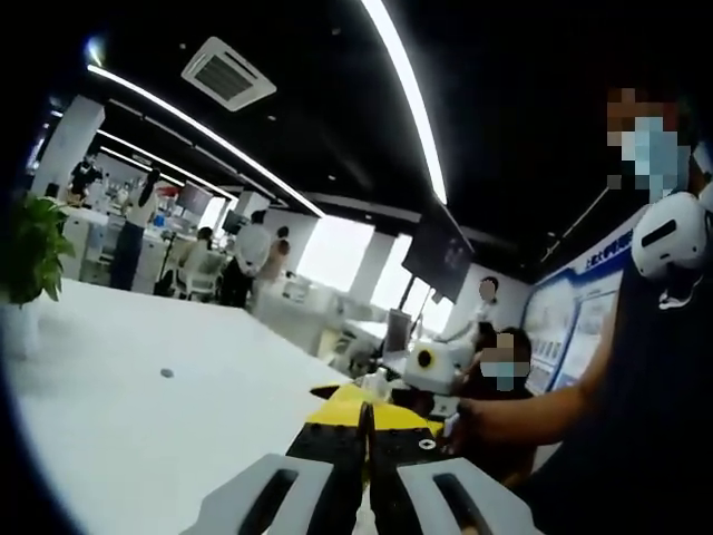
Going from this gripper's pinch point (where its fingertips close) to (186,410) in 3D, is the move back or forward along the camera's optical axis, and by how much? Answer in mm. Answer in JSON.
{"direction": "forward", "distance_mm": 208}

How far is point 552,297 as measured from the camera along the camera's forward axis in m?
2.415

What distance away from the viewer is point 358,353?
2215 millimetres

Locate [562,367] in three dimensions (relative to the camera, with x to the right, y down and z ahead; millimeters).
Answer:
(1735, 704, 1493)

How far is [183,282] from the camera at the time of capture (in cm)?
193.7

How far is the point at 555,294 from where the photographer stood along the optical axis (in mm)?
2325

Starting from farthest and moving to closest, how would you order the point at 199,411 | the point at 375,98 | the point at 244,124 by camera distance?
the point at 244,124 → the point at 375,98 → the point at 199,411

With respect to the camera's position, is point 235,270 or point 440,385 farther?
point 235,270

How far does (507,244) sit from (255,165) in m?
4.307

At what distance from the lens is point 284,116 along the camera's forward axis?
2.230 metres

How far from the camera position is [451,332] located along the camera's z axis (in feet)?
12.500

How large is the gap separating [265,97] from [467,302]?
4311mm

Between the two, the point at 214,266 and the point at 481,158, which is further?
the point at 214,266

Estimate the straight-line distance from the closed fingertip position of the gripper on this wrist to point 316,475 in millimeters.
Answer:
77

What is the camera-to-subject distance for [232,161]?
374.7cm

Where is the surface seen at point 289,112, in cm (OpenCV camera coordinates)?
(-95.0, -211.8, 213.2)

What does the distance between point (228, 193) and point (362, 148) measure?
4.245 m

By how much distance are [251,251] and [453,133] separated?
7.875ft

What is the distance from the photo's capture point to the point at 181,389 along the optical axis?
14.87 inches

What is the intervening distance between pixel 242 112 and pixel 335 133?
1.418 m

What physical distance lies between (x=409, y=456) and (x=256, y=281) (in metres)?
3.249

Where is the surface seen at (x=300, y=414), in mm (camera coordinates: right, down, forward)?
(-180, 333, 546)

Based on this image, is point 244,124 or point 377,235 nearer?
point 244,124

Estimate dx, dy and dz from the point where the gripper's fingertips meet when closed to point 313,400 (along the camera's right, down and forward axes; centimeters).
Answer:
(-16.2, 28.8, 51.9)

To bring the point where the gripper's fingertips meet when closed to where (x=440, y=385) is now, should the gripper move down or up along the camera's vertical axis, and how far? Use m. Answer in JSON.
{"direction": "down", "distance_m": 0.067}

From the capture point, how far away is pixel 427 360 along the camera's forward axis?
0.955ft

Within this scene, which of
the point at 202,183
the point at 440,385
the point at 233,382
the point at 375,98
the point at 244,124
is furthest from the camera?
the point at 202,183
